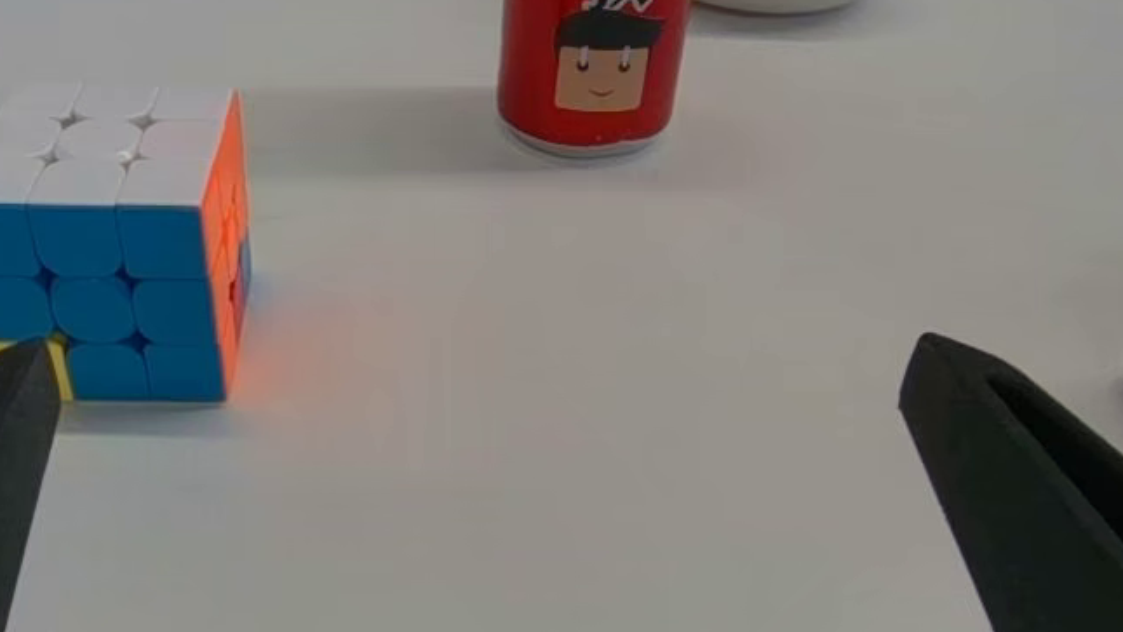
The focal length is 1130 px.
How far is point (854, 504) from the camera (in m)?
0.25
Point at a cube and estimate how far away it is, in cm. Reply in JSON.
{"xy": [94, 209], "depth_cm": 23.5}
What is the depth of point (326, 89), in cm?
39.3
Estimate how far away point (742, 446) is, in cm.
26.2
